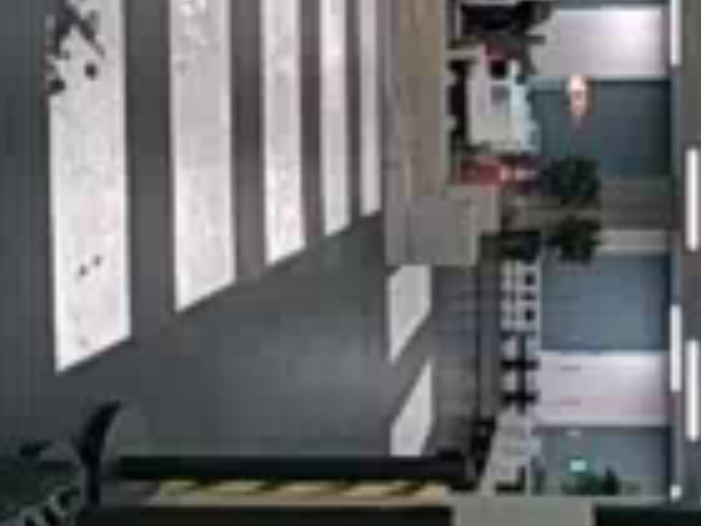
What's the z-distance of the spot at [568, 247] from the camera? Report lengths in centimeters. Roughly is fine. 1394 cm
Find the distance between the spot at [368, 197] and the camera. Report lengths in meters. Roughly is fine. 6.05 m
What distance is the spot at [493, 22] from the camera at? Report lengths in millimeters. 10078 mm
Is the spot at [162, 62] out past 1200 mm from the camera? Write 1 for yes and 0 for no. 1
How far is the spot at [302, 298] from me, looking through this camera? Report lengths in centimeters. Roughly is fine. 466 cm
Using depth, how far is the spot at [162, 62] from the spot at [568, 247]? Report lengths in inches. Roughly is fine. 448 in
